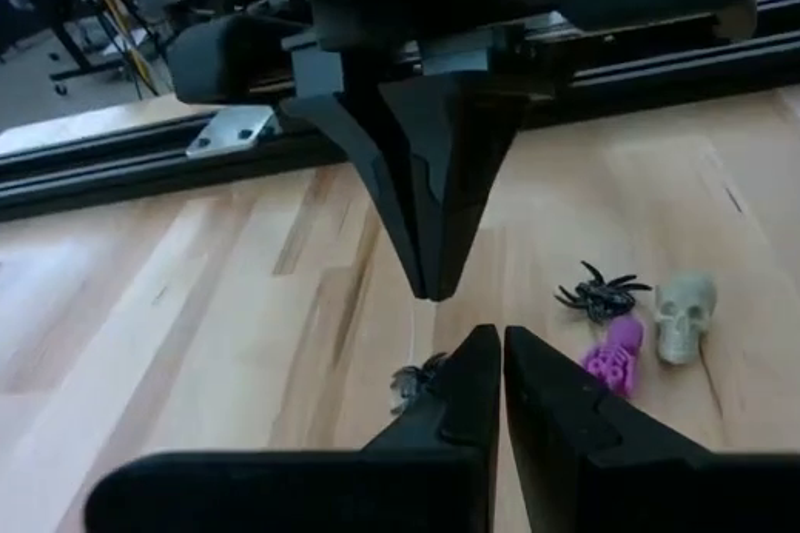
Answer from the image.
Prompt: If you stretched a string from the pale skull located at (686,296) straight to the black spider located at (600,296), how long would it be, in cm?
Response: Looks like 3.3 cm.

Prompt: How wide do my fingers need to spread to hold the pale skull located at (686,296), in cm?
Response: I'd put it at 1.6 cm.

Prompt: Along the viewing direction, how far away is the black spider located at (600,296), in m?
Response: Looks like 0.187 m.

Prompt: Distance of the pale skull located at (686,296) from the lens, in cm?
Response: It's 16.2 cm away.

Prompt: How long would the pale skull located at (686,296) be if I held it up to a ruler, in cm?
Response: around 2.9 cm

